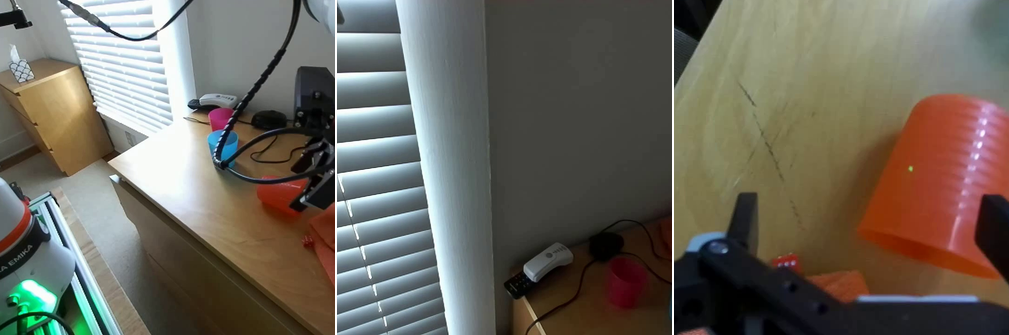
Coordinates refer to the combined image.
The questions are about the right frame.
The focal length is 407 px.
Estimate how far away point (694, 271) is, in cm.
11.2
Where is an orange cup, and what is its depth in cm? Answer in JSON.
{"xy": [938, 182], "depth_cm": 19.6}
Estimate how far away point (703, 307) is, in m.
0.115
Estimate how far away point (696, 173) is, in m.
0.262
